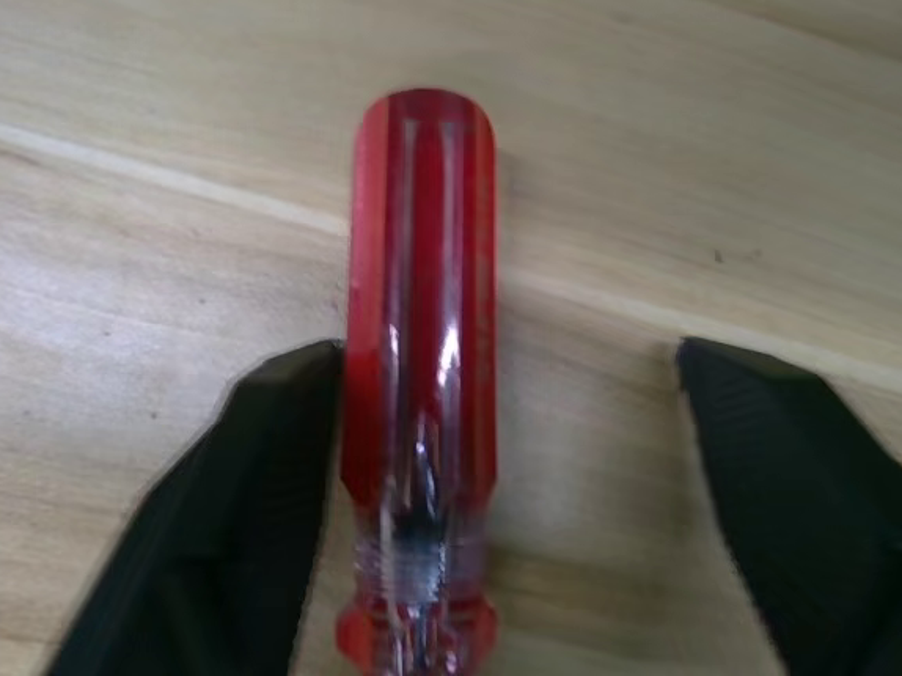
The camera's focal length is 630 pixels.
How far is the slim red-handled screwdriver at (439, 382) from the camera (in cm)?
9.2
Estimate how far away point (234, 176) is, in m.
0.11
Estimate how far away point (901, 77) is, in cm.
12.6
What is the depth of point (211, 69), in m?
0.11
